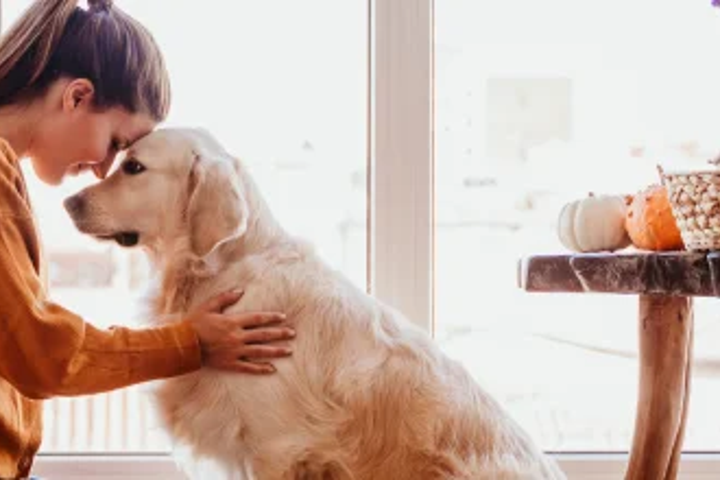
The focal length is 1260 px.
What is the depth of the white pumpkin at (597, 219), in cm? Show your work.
Endpoints: (555, 224), (624, 224)
Physical span: about 12.4 cm
Apparent span = 624 - 555 = 69 px
Depth = focal length * physical span / apparent span = 1260 * 12.4 / 69 = 226.4 cm
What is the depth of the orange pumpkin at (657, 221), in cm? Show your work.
Endpoints: (655, 184), (655, 251)
Physical span: about 11.3 cm
Apparent span = 251 - 184 = 67 px
Depth = focal length * physical span / apparent span = 1260 * 11.3 / 67 = 212.5 cm
